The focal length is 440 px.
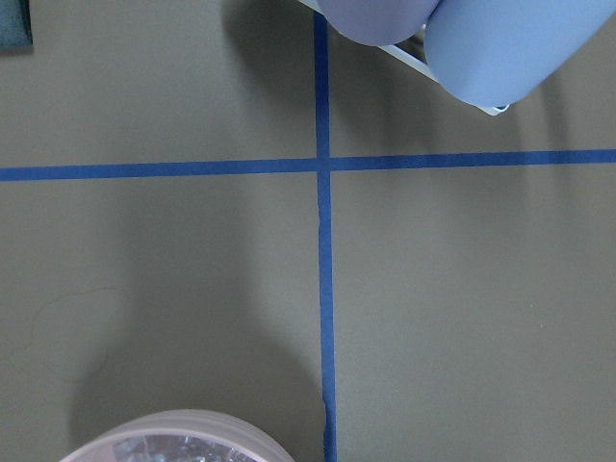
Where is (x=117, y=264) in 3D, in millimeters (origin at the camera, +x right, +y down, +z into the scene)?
(-147, 27, 342)

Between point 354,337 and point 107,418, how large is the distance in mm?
204

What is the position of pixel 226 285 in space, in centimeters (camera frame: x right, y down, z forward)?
(-6.3, 4.3, 34.2)

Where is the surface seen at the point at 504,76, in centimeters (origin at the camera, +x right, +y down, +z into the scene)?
(10.4, -8.1, 23.6)

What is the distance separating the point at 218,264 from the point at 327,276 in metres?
0.09

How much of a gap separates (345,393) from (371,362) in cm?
3.1

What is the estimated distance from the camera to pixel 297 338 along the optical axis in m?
0.34

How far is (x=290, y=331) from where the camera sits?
1.124 ft

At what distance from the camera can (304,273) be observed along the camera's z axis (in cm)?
34.0

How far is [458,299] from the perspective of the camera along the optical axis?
1.115 ft

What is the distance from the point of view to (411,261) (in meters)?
0.34

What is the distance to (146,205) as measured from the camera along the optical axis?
0.34 meters

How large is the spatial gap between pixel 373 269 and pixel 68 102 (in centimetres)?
26.3

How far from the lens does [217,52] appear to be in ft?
1.09

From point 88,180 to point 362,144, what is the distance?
21.0 cm

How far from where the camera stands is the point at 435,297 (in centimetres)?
34.0

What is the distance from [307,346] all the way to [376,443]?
94mm

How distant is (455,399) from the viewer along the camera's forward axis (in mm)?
344
